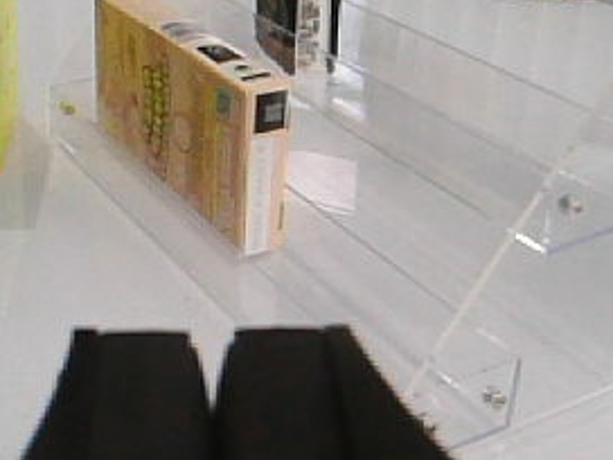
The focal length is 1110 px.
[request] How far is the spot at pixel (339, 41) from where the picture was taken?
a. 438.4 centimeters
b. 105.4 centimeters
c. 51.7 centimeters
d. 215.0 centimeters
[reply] c.
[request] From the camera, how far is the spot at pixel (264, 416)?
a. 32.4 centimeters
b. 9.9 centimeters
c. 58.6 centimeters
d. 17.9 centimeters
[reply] b.
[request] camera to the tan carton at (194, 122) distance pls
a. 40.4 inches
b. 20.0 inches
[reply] b.
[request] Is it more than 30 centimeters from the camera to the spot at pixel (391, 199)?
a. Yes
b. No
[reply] a.
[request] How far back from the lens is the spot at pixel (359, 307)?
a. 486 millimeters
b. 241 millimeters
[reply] a.
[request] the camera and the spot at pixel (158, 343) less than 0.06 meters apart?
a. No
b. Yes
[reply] a.
